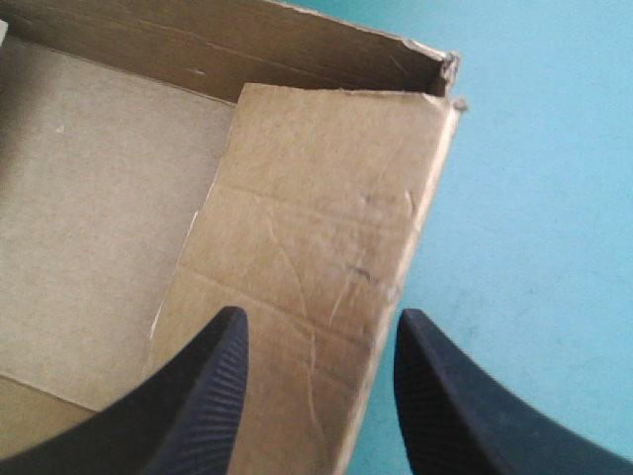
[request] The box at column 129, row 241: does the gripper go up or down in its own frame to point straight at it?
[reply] down
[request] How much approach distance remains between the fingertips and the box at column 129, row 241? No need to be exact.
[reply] 13 cm
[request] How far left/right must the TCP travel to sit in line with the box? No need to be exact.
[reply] 10 cm left
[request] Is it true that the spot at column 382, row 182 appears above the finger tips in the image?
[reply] yes
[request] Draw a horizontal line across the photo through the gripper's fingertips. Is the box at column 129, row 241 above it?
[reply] yes
